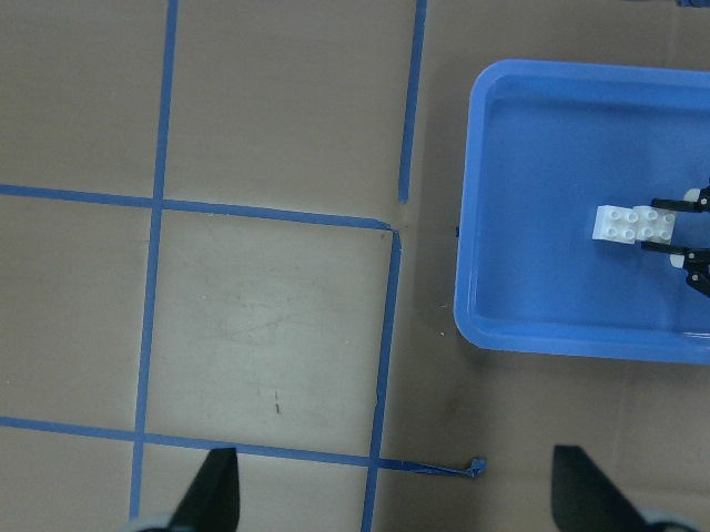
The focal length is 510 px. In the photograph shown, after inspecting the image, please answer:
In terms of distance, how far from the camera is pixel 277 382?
51.7 centimetres

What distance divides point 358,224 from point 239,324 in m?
0.16

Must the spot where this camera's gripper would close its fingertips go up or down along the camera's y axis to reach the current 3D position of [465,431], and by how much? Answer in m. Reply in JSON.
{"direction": "down", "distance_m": 0.109}

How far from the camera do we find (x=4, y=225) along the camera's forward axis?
1.695 feet

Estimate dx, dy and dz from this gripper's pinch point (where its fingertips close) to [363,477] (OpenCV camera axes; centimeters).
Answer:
(-0.8, 15.7, 36.0)

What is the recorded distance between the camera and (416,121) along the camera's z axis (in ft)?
1.63

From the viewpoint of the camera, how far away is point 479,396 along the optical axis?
0.51 meters

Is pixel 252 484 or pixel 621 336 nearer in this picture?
pixel 621 336

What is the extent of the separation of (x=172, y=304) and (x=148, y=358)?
62 mm

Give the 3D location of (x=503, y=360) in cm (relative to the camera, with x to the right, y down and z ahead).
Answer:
(14.2, 9.5, 50.8)

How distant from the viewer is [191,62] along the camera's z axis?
0.50 meters

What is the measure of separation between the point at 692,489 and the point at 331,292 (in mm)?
412

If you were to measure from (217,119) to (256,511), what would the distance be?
1.308ft

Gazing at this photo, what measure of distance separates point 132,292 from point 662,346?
51.2 cm

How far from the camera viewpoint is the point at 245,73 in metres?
0.50

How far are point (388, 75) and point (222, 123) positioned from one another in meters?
0.17

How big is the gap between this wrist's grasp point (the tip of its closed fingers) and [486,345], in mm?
333

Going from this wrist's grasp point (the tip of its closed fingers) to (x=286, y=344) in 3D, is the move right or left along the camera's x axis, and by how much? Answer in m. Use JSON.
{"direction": "left", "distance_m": 0.085}

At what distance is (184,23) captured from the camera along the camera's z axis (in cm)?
50.0

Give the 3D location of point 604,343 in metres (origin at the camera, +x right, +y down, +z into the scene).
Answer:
(0.225, 0.072, 0.474)

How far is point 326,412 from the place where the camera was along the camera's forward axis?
0.52 metres

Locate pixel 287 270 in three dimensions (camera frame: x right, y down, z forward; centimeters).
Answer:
(-7.2, 0.6, 51.1)

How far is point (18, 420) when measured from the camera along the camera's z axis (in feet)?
1.73
